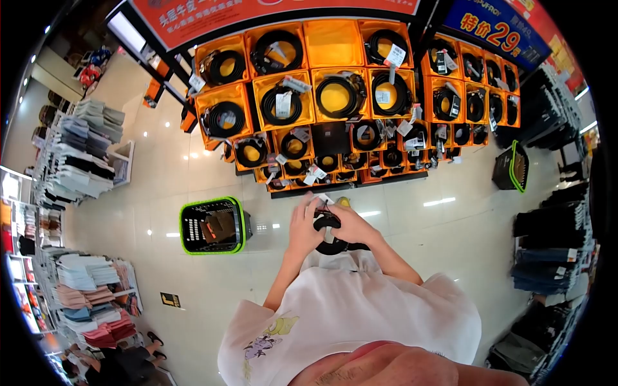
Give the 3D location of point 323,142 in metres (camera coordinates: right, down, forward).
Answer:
(0.080, -0.212, 0.806)

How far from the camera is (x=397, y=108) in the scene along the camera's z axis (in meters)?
0.494

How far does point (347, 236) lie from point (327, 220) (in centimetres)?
6.5

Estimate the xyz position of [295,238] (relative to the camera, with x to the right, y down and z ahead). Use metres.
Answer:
(-0.020, 0.108, 0.467)

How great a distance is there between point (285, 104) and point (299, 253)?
1.256 ft

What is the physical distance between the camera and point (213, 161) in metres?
1.839

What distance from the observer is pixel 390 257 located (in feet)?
1.385

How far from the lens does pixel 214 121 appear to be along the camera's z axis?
18.65 inches

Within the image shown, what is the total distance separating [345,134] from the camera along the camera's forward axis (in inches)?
29.55

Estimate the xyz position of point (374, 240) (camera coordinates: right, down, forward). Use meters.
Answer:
(0.164, 0.111, 0.433)

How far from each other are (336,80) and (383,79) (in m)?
0.136

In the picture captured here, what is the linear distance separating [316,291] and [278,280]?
0.138 meters

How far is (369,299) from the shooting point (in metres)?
0.295

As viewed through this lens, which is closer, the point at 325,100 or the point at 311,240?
the point at 311,240

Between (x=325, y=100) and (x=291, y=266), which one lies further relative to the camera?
(x=325, y=100)

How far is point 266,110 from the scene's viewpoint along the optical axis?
0.489 metres

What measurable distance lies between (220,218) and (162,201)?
94.6 cm

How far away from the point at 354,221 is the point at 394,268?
0.518ft

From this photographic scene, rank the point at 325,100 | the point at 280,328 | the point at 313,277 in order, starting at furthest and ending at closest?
the point at 325,100
the point at 313,277
the point at 280,328

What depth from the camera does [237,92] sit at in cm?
46.3

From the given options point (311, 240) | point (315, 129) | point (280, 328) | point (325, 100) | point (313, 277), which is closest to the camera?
point (280, 328)

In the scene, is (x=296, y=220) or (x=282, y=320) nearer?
(x=282, y=320)

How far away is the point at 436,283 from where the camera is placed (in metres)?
0.346
